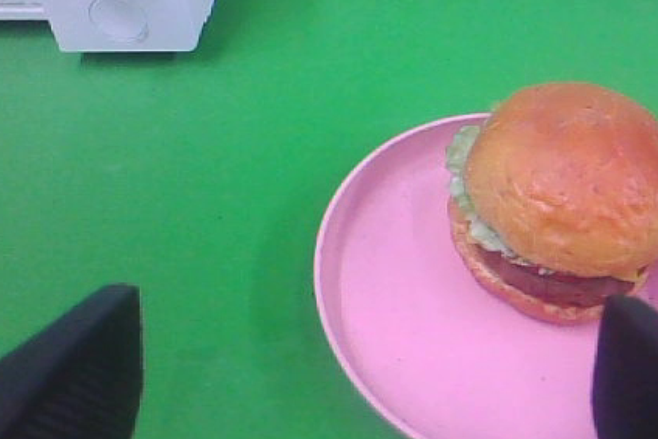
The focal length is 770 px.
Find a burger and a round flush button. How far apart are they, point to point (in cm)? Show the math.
Burger: pixel (570, 190), depth ≈ 33.2 cm
Round flush button: pixel (121, 19), depth ≈ 49.9 cm
Difference in the image plane ≈ 26.5 cm
Depth difference = 49.9 − 33.2 = 16.7 cm
Straight-line distance = √(difference in the image plane² + depth difference²) = √(26.5² + 16.7²) = 31.3 cm
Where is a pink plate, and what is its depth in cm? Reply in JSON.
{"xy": [484, 383], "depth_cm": 37.1}
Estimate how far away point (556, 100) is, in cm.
35.8
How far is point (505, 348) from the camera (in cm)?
38.4
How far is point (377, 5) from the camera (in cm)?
57.4
